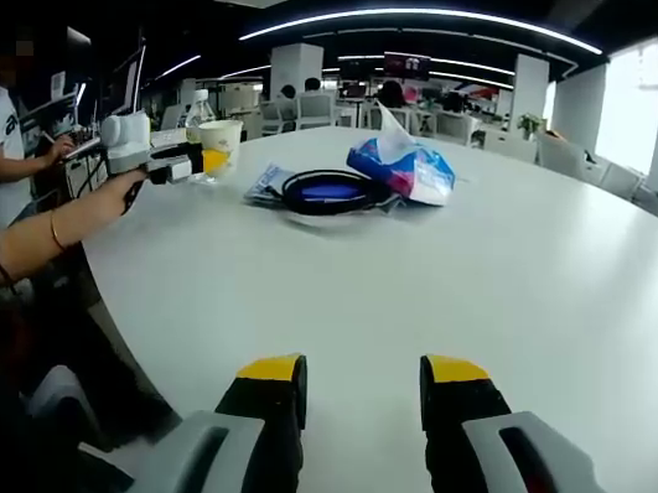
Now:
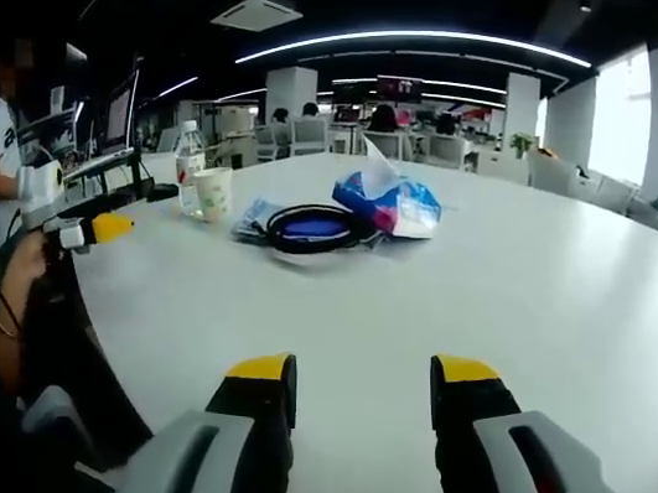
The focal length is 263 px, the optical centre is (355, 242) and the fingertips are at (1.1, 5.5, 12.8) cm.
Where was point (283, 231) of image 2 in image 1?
[298, 194]
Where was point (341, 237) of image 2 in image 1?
[357, 199]
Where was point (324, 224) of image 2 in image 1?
[339, 188]
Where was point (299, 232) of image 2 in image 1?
[314, 195]
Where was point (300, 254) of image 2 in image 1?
[315, 216]
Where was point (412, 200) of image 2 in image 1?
[427, 165]
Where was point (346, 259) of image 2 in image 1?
[361, 222]
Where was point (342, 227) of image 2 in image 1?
[358, 191]
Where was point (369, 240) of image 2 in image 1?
[385, 204]
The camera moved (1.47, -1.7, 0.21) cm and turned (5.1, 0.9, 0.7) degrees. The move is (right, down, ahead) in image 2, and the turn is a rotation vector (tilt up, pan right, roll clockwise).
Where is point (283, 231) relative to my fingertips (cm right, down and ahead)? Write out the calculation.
Same point in image 1: (298, 194)
Lens distortion: small
Without the rotation = (298, 194) rotated by (-5.1, -0.9, -0.7) degrees = (294, 218)
Disparity in y = 218 - 231 = -13 px
Pixels from centre = 218 - 242 = -24 px
Depth = (focal length * move down - pixels from centre * move ahead) / disparity = (263 * (-1.7) - (-24) * 0.21) / (-13) = (-447.1 - (-5.04)) / (-13) = -442.06 / (-13) = 34.0 cm
Right of the camera ~ -9.6 cm
Down from the camera ~ -1.6 cm
Offset = (right, down, depth) - fingertips = (-9.6, -1.6, 34.0) - (1.1, 5.5, 12.8) = (-10.7, -7.1, 21.2) cm
Would closing now pinch that exact spot? no
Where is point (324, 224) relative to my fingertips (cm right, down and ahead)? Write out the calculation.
Same point in image 1: (339, 188)
Lens distortion: too large to triangulate
Estimated depth ~ 37.0 cm
Right of the camera = (x - centre x) * depth / focal length = (324 - 355) * 37.0 / 263 = -4.4 cm
Down from the camera = (y - centre y) * depth / focal length = (224 - 242) * 37.0 / 263 = -2.5 cm
Offset = (right, down, depth) - fingertips = (-4.4, -2.5, 37.0) - (1.1, 5.5, 12.8) = (-5.5, -8.0, 24.2) cm
Would closing now pinch that exact spot? no
